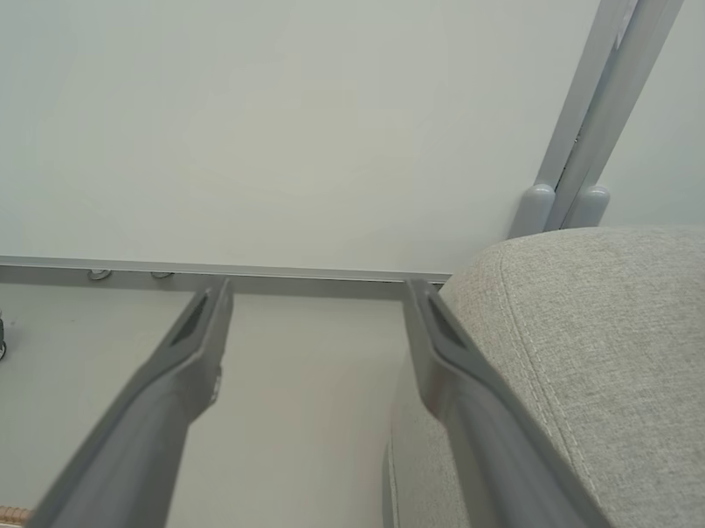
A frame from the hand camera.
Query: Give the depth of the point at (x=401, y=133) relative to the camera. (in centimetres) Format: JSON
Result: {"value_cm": 50.8}
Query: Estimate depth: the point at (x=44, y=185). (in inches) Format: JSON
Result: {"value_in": 20.7}
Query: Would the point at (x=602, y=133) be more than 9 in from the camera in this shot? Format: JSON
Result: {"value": true}
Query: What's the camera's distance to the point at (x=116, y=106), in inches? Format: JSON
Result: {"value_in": 18.3}
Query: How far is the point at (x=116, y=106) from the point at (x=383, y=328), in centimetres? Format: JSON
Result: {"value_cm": 46.9}
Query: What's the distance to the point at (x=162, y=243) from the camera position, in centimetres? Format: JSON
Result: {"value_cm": 59.5}
